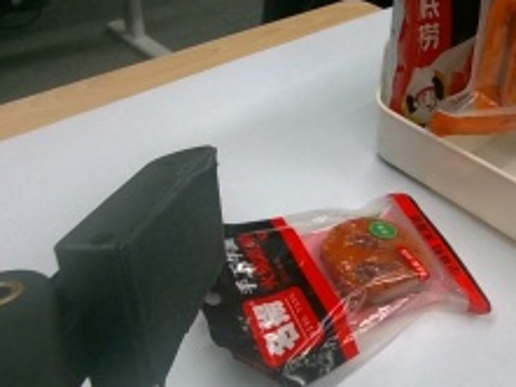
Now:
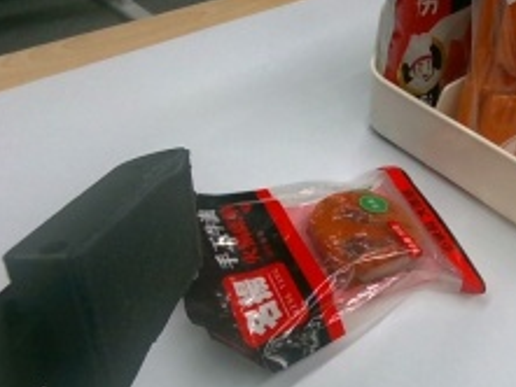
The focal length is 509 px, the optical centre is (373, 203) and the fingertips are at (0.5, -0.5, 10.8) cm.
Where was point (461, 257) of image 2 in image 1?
[467, 279]
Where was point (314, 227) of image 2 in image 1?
[327, 253]
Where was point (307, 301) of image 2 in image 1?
[322, 323]
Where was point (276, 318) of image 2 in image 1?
[294, 339]
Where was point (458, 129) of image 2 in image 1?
[463, 155]
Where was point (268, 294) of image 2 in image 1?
[286, 317]
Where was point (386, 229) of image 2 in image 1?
[395, 254]
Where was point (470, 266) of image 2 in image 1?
[476, 287]
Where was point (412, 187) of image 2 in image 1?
[419, 213]
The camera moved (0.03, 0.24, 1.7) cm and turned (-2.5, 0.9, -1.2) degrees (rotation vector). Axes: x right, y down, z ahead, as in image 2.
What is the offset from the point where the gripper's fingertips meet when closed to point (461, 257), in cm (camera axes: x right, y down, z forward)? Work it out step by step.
Same point in image 1: (467, 279)
Lens distortion: small
Corrected for the turn = (467, 279) rotated by (2.5, -0.9, 1.2) degrees = (457, 258)
Disparity in x = 457 − 461 = -4 px, too small to triangulate
Estimated depth ≈ 28.1 cm
Right of the camera = (x − centre x) × depth / focal length = (461 − 373) × 28.1 / 509 = 4.9 cm
Down from the camera = (y − centre y) × depth / focal length = (257 − 203) × 28.1 / 509 = 3.0 cm
Offset = (right, down, depth) − fingertips = (4.9, 3.0, 28.1) − (0.5, -0.5, 10.8) = (4.4, 3.5, 17.3) cm
Would closing now pinch that exact spot? no
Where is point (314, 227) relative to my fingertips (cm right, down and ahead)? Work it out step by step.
Same point in image 1: (327, 253)
Lens distortion: small
Corrected for the turn = (327, 253) rotated by (2.5, -0.9, 1.2) degrees = (318, 230)
Disparity in x = 318 − 314 = 4 px, too small to triangulate
Estimated depth ≈ 27.5 cm
Right of the camera = (x − centre x) × depth / focal length = (314 − 373) × 27.5 / 509 = -3.2 cm
Down from the camera = (y − centre y) × depth / focal length = (227 − 203) × 27.5 / 509 = 1.3 cm
Offset = (right, down, depth) − fingertips = (-3.2, 1.3, 27.5) − (0.5, -0.5, 10.8) = (-3.7, 1.8, 16.7) cm
Would closing now pinch that exact spot? no
